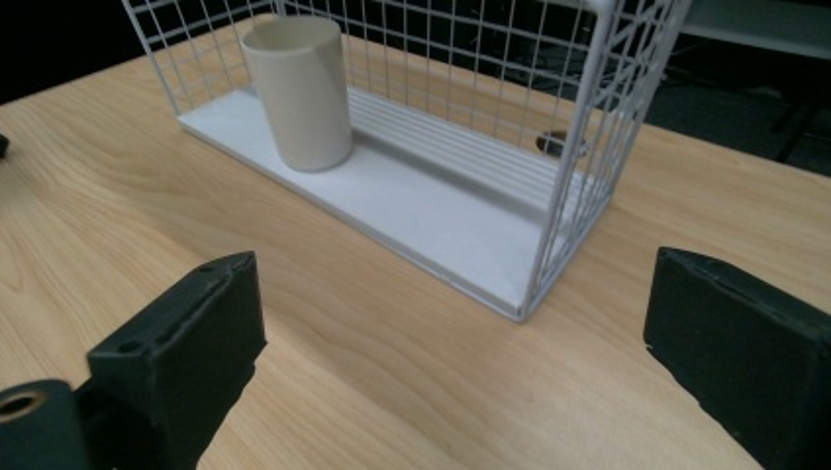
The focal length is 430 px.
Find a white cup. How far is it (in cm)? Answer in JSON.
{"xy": [289, 87], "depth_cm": 29.5}
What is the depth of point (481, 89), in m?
0.484
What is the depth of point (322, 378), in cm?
24.6
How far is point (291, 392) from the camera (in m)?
0.241
